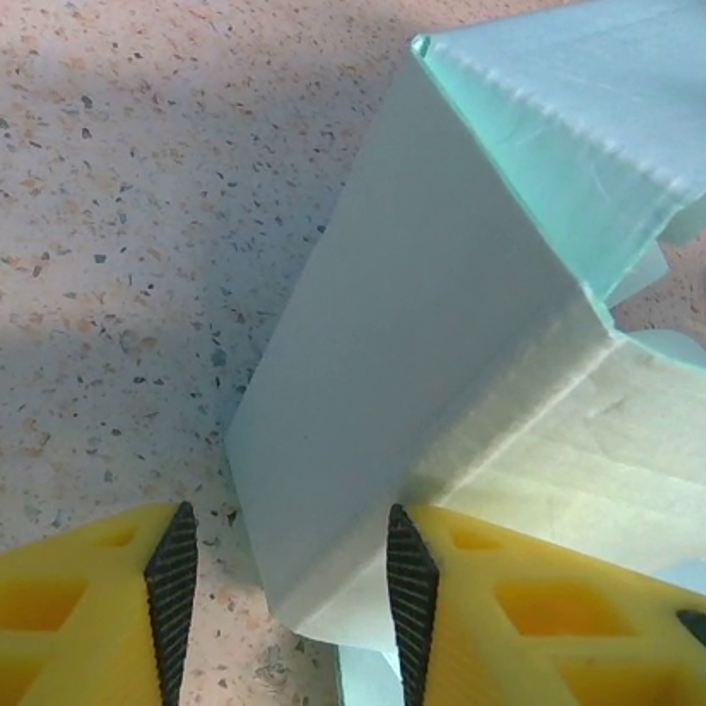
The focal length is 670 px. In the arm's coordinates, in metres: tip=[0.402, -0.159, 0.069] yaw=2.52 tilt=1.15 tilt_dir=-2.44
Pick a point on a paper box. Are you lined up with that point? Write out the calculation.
Paper box: at (448, 364)
Spot straight below the gripper: (154, 605)
Offset right in the picture: about 0.005 m
Offset up in the picture: about 0.015 m
Picture right, in the arm's axes = (cos(yaw), sin(yaw)) = (cos(2.52), sin(2.52)) = (-0.813, 0.582)
Picture up, in the arm's axes = (-sin(yaw), cos(yaw)) = (-0.582, -0.813)
Move = offset right * picture right + offset up * picture up = 0.005 * (-0.813, 0.582) + 0.015 * (-0.582, -0.813) = (-0.013, -0.009) m
Target = tip + move = (0.402, -0.159) + (-0.013, -0.009) = (0.389, -0.168) m
Distance to move = sqrt((-0.013)^2 + (-0.009)^2) = 0.016 m
Lined up (within 0.02 m)? 0.016 < 0.02, so yes
